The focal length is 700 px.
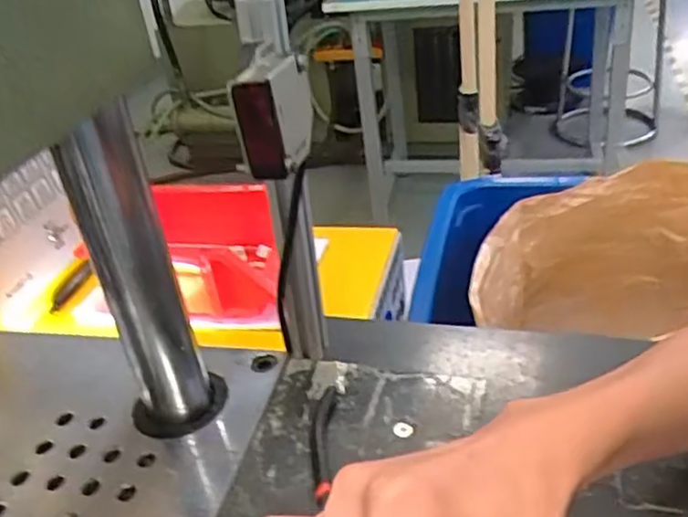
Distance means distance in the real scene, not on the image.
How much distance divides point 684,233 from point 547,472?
33.04 inches

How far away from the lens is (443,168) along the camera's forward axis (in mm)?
2721

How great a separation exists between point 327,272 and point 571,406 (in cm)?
47.0

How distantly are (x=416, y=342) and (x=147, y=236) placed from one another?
20.6 cm

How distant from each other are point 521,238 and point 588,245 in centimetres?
13.5

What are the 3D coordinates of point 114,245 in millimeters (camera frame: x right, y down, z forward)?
(-128, -7, 392)

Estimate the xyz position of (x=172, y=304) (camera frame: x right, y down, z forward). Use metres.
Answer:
(-0.105, 0.028, 0.430)

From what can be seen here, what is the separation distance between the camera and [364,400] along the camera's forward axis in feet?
1.50

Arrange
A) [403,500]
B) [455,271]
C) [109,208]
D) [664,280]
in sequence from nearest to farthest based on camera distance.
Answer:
[403,500] < [109,208] < [664,280] < [455,271]

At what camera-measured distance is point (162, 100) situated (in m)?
2.62

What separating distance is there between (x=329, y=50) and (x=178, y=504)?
8.282ft

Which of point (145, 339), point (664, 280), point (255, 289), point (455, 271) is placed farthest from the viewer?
point (455, 271)

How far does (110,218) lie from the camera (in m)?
0.38

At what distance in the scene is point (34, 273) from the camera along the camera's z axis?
2.207 ft

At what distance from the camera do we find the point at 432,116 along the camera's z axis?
2.82 metres

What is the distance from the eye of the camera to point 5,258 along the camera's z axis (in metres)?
0.64

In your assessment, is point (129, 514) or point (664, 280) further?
point (664, 280)

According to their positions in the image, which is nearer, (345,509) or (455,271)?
(345,509)

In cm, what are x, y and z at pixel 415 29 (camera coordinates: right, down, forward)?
(22.6, -72.2, 222.5)

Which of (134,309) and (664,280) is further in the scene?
(664,280)

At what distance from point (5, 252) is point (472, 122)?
1153 millimetres

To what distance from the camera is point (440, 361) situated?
0.48 m

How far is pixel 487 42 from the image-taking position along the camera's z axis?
193.2cm
